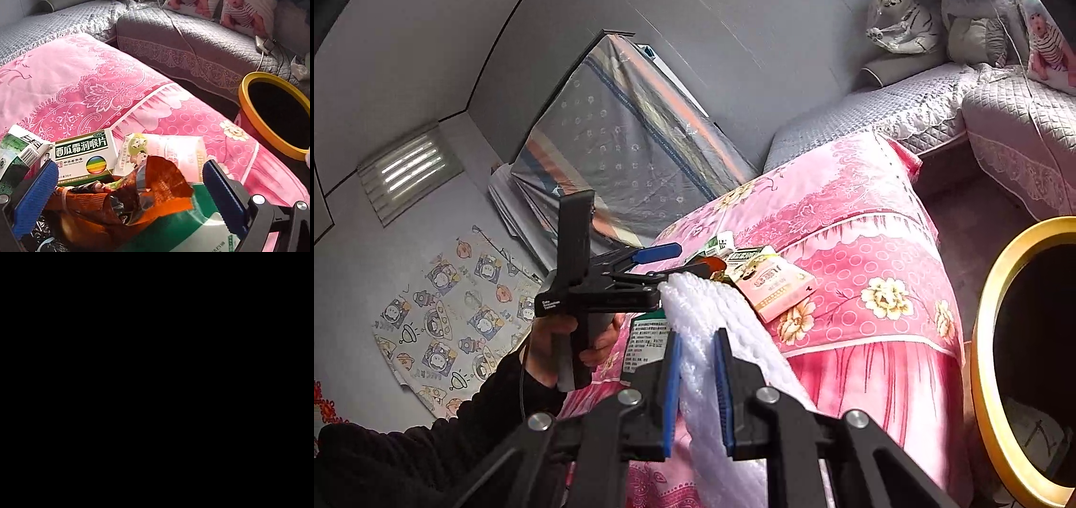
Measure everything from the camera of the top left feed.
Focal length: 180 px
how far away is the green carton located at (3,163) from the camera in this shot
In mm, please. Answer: 150
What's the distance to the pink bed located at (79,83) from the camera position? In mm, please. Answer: 296
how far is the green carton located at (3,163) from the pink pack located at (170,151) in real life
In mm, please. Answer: 193
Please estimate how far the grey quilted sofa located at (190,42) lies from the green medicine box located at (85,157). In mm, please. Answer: 810
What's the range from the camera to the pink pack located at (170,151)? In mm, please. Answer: 190
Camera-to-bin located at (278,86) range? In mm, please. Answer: 432
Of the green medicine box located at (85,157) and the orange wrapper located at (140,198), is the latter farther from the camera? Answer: Nope
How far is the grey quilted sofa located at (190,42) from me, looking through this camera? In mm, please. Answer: 817
